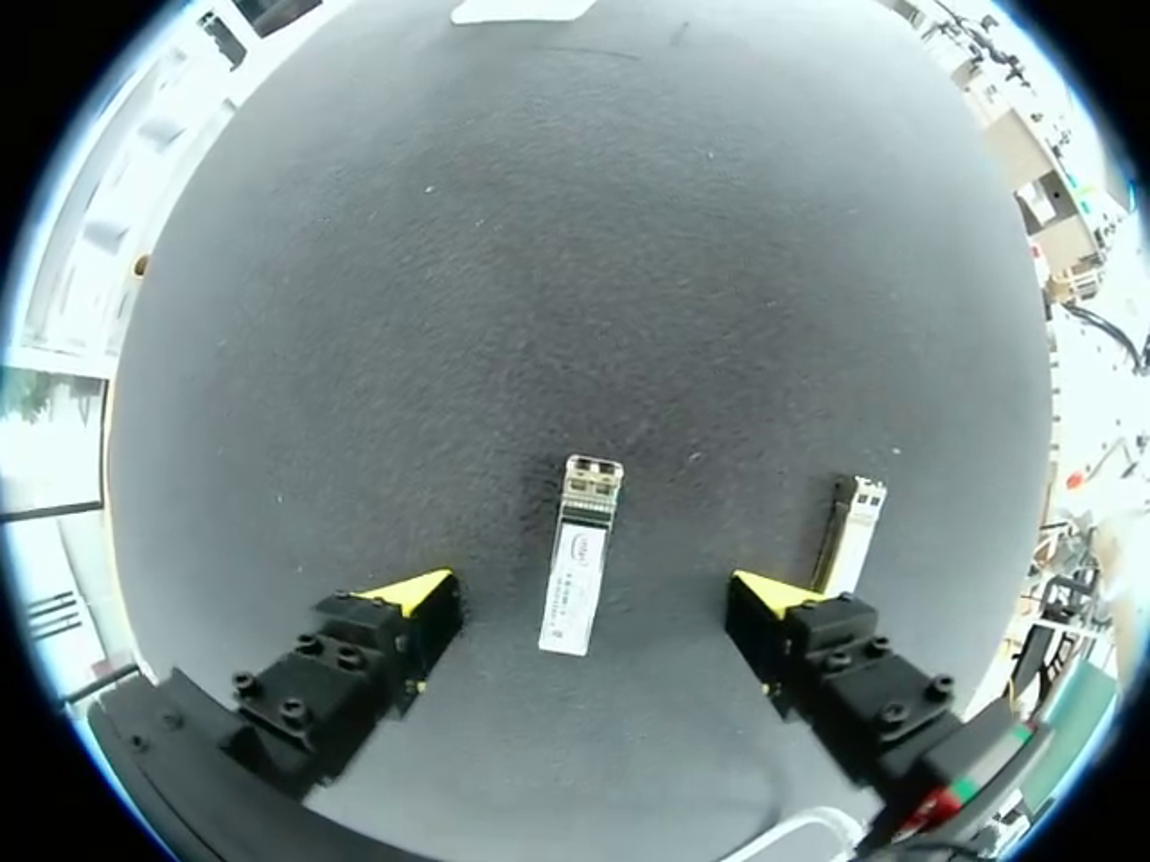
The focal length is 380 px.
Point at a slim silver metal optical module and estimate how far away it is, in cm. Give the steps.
Position in the image: (593, 480)
Edge pixels: (555, 551), (602, 559)
Size in pixels = √((602 - 555)² + (559 - 551)²) = 48 px
Real size ≈ 1.2 cm
Distance = focal length · real size / size in pixels = 380 · 1.2 / 48 = 9.5 cm
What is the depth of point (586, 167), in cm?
10.2
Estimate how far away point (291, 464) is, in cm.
9.8
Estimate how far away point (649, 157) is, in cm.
10.3
